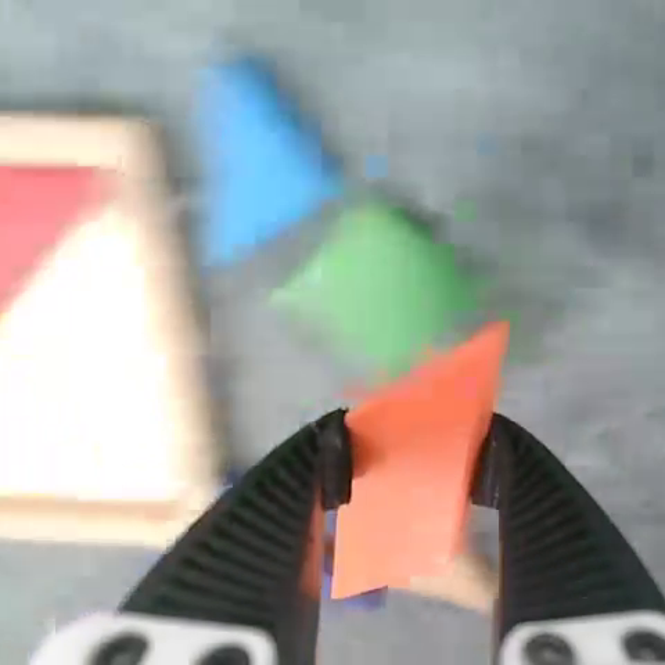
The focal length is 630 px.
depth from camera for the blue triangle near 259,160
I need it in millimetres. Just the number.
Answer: 142
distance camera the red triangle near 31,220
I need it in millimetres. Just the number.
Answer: 150
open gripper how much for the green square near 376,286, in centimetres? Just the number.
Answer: 3.8
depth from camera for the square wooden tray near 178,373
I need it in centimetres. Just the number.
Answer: 16.8
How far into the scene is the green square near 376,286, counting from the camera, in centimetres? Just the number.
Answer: 15.7
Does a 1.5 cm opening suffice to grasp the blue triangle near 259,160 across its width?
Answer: nope
